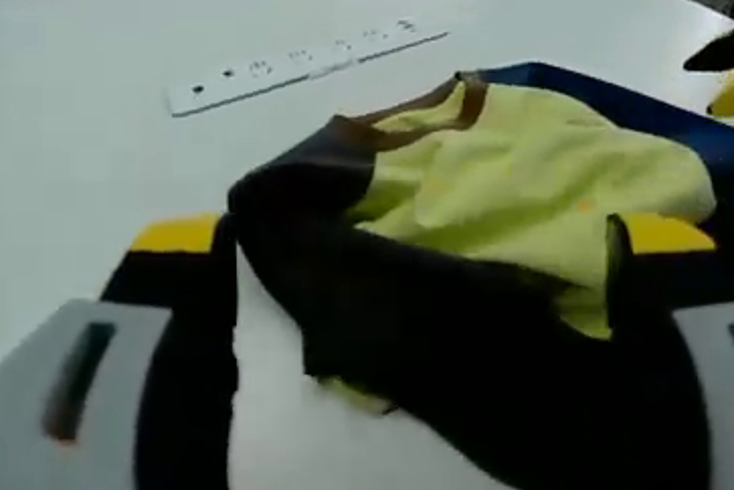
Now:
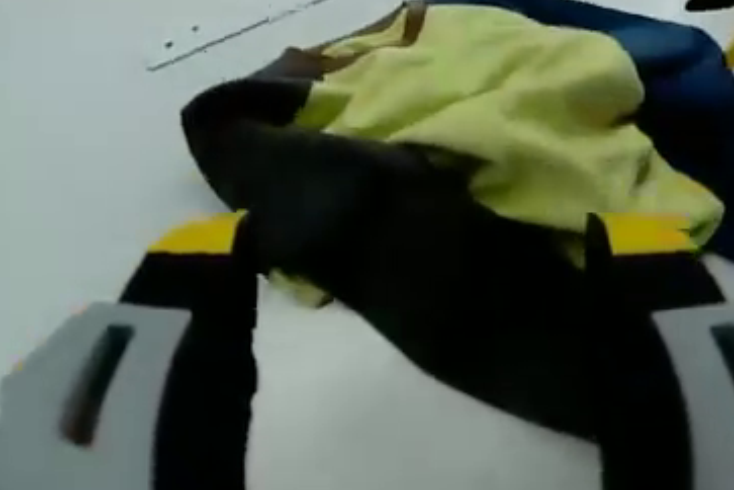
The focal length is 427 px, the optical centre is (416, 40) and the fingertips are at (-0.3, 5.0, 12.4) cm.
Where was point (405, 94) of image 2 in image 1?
[481, 194]
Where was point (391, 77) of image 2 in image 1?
[462, 169]
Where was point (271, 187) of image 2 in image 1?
[336, 293]
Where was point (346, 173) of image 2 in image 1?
[429, 289]
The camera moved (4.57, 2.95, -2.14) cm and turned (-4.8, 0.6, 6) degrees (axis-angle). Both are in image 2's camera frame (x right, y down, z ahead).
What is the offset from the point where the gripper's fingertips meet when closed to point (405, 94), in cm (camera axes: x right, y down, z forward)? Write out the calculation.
Same point in image 1: (481, 194)
Lens distortion: small
Corrected for the turn = (481, 194) rotated by (4.8, -0.6, -6) degrees = (488, 147)
Parallax in x = 488 - 405 = 83 px
Pixels from centre = 488 - 416 = 72 px
Depth = (focal length * move right - pixels from centre * move ahead) / parallax = (427 * 4.57 - 72 * (-2.14)) / 83 = (1951.39 - (-154.08)) / 83 = 2105.47 / 83 = 25.4 cm
Right of the camera = (x - centre x) * depth / focal length = (405 - 416) * 25.4 / 427 = -0.7 cm
Down from the camera = (y - centre y) * depth / focal length = (94 - 40) * 25.4 / 427 = 3.2 cm
Offset = (right, down, depth) - fingertips = (-0.7, 3.2, 25.4) - (-0.3, 5.0, 12.4) = (-0.4, -1.8, 13.0) cm
Between the fingers? no
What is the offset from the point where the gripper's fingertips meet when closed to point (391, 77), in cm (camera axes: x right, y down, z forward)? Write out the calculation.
Same point in image 1: (462, 169)
Lens distortion: small
Corrected for the turn = (462, 169) rotated by (4.8, -0.6, -6) degrees = (468, 126)
Parallax in x = 468 - 391 = 77 px
Pixels from centre = 468 - 416 = 52 px
Depth = (focal length * move right - pixels from centre * move ahead) / parallax = (427 * 4.57 - 52 * (-2.14)) / 77 = (1951.39 - (-111.28)) / 77 = 2062.67 / 77 = 26.8 cm
Right of the camera = (x - centre x) * depth / focal length = (391 - 416) * 26.8 / 427 = -1.6 cm
Down from the camera = (y - centre y) * depth / focal length = (77 - 40) * 26.8 / 427 = 2.3 cm
Offset = (right, down, depth) - fingertips = (-1.6, 2.3, 26.8) - (-0.3, 5.0, 12.4) = (-1.3, -2.7, 14.4) cm
Between the fingers? no
